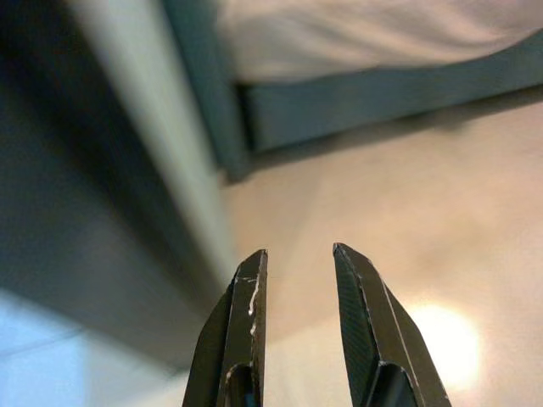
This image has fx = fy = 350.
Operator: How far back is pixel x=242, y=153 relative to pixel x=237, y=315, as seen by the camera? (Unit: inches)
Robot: 31.6 inches
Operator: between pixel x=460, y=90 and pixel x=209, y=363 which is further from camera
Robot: pixel x=460, y=90
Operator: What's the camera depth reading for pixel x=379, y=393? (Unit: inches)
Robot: 3.1 inches
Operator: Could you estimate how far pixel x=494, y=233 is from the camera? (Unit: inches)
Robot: 32.5 inches
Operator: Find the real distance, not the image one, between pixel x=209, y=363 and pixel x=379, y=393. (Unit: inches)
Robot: 1.5 inches
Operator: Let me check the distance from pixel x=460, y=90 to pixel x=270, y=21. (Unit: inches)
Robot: 21.6 inches
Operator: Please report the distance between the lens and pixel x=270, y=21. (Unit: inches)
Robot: 26.2 inches
